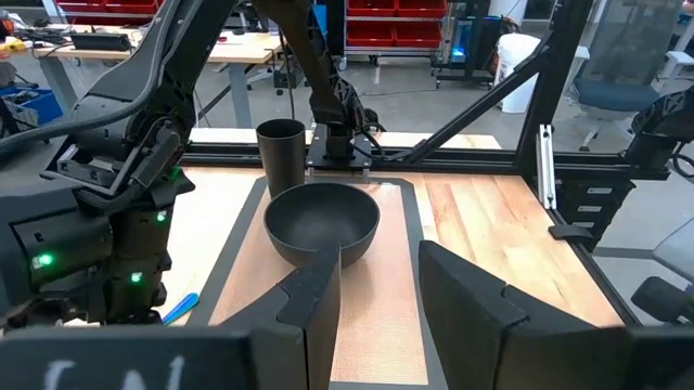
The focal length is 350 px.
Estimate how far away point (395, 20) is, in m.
4.40
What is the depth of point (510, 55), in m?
3.14
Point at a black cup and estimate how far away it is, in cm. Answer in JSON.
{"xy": [280, 133], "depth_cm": 56.6}
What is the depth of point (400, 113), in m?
3.26
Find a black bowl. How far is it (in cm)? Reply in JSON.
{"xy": [319, 212], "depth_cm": 52.3}
